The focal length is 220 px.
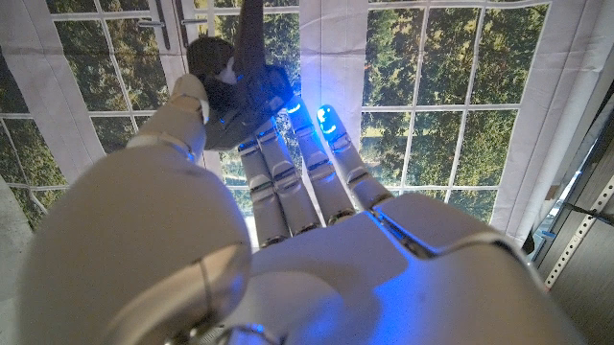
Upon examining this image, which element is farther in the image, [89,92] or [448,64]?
[89,92]

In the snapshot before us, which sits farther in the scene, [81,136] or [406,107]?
[81,136]

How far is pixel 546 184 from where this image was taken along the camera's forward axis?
1.773ft

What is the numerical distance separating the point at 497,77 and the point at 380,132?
0.928ft

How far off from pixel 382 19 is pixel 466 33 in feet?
0.620

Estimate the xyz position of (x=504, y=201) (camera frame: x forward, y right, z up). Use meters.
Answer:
(0.584, 0.549, -0.061)

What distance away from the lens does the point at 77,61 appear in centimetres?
51.2

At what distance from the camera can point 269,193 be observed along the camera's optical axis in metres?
0.129

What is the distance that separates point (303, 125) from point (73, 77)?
70.2cm

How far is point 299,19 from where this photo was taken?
46.8 cm

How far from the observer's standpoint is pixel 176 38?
48.7 cm

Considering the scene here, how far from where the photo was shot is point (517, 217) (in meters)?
0.589

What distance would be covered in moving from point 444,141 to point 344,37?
0.340 meters

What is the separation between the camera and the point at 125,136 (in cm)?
57.8

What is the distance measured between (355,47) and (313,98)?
13.6 cm

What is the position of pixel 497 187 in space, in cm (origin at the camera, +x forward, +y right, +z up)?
(57.3, 52.1, -2.4)

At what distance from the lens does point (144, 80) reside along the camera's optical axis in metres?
0.523

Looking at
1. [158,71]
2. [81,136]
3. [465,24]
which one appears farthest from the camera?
[81,136]

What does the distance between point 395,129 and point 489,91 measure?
0.226 metres

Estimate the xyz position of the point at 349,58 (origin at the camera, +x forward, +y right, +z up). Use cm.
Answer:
(49.0, 10.8, 24.9)

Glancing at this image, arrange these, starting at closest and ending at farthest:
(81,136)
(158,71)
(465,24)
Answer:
1. (465,24)
2. (158,71)
3. (81,136)

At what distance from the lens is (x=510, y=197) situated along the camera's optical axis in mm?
578
